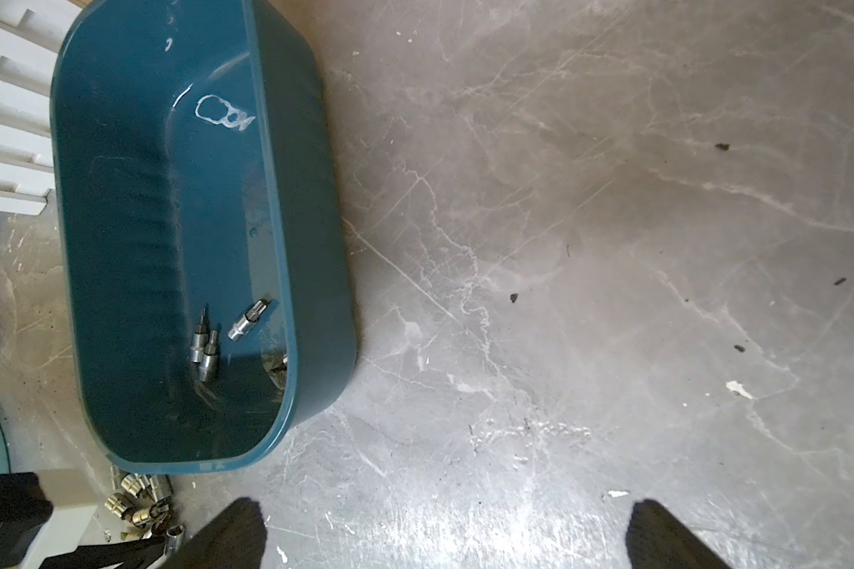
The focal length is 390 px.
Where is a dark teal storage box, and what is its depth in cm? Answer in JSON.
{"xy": [195, 167], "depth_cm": 28.2}
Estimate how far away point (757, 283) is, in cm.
16.4
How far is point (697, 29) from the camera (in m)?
0.173
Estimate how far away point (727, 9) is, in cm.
16.9
